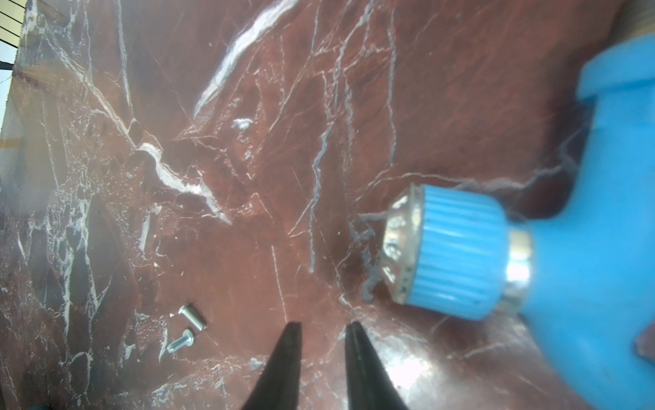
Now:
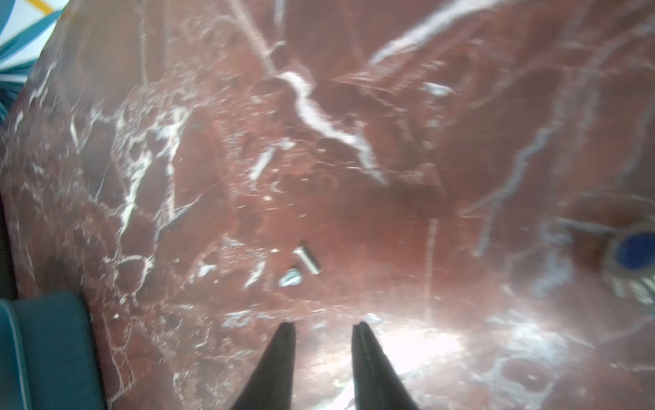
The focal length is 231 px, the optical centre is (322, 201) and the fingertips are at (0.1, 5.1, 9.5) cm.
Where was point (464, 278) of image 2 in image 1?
[310, 298]
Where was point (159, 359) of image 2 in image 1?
out of view
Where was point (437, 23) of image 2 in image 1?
[226, 65]
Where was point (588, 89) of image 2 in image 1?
[341, 85]
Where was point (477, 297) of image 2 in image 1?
[324, 315]
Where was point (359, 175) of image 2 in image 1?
[211, 221]
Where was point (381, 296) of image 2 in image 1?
[255, 338]
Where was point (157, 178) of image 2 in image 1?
[80, 271]
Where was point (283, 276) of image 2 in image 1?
[182, 340]
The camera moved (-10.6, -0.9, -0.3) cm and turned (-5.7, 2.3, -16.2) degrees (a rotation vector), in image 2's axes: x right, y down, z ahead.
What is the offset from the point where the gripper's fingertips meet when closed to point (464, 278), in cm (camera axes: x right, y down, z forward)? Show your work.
In image 1: (310, 298)
Lens distortion: small
With the camera's turn undone = (310, 298) rotated by (5.7, -2.3, 16.2) degrees = (279, 265)
Parallax in x = 279 - 464 = -185 px
Pixels from centre = 279 - 322 = -43 px
Depth = (focal length · move right - pixels from centre · move ahead) / parallax = (231 · (-10.6) - (-43) · (-0.3)) / (-185) = (-2448.6 - 12.9) / (-185) = -2461.5 / (-185) = 13.3 cm
Right of the camera ≈ 8.2 cm
Down from the camera ≈ 4.1 cm
From the fingertips = (right, down, depth) - fingertips = (8.2, 4.1, 13.3) - (0.1, 5.1, 9.5) = (8.1, -1.0, 3.8) cm
Is that point where the fingertips would close? no
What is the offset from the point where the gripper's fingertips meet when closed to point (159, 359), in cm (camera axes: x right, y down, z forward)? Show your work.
In image 1: out of view, so can't triangulate
Estimated depth ≈ 25.7 cm
Right of the camera ≈ -18.2 cm
Down from the camera ≈ 16.4 cm
From the fingertips = (right, down, depth) - fingertips = (-18.2, 16.4, 25.7) - (0.1, 5.1, 9.5) = (-18.3, 11.3, 16.2) cm
Is that point where the fingertips would close? no
